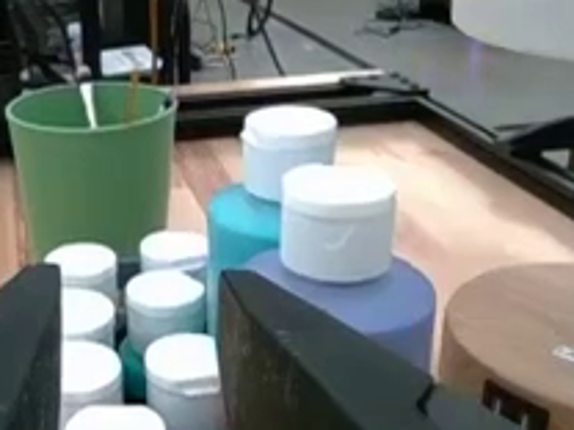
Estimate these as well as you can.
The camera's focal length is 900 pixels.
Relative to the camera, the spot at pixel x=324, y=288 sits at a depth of 23 cm.
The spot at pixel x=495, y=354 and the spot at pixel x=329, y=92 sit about 49 cm from each other.
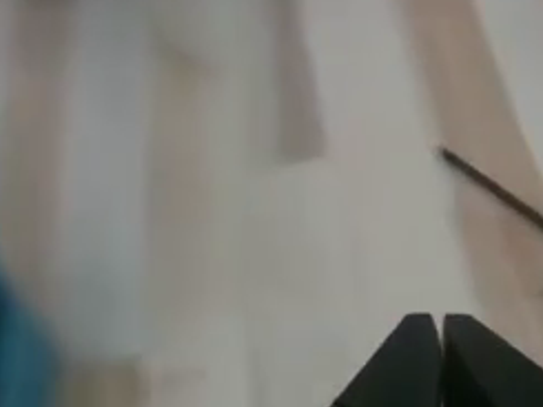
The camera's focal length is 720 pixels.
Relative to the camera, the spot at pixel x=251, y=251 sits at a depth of 32 cm.
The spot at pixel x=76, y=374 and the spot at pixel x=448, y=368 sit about 25 cm from each other.
